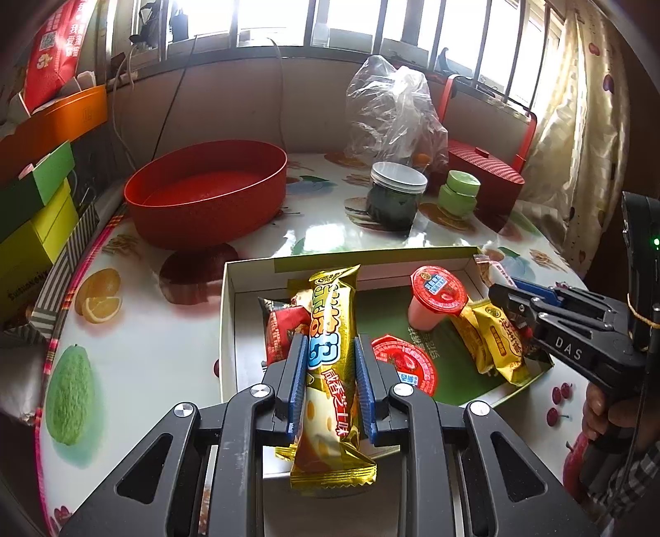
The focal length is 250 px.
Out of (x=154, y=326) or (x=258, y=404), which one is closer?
(x=258, y=404)

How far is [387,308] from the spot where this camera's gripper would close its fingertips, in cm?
9.4

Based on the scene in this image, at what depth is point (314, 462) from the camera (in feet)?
0.273

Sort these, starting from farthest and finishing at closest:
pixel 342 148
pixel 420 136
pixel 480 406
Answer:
1. pixel 342 148
2. pixel 420 136
3. pixel 480 406

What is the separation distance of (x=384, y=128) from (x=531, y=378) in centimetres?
36.6

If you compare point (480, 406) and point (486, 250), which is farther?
point (486, 250)

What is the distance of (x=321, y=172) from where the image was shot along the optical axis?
0.391m

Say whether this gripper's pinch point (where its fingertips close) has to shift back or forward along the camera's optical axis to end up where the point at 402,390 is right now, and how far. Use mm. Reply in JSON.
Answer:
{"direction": "back", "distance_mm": 54}

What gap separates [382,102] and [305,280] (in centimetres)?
31.0

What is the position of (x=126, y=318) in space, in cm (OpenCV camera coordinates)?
(-17.5, 3.5, 16.8)

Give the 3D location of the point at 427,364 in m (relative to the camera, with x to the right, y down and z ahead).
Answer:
(0.057, 0.049, 0.131)

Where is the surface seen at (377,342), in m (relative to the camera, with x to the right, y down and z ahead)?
(0.028, 0.037, 0.139)

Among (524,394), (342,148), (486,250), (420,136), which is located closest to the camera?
(524,394)

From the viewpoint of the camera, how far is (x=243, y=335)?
0.582ft

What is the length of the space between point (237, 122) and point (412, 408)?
506 millimetres

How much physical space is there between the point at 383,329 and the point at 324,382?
4.10 inches

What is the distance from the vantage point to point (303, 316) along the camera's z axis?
0.136 m

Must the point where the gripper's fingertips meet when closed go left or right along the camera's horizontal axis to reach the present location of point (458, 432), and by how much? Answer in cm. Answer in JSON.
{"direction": "right", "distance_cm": 4.2}

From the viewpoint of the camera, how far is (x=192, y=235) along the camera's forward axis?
0.723 ft

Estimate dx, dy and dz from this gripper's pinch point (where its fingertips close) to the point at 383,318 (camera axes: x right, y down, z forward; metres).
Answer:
(0.045, -0.002, 0.071)

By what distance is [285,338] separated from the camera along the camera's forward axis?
0.130m

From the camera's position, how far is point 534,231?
376 mm

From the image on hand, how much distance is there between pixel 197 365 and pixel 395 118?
375 millimetres

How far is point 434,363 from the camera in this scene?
0.177m

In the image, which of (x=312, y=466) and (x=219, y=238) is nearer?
(x=312, y=466)

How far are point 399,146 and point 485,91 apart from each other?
439 millimetres

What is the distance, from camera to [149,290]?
7.59 inches
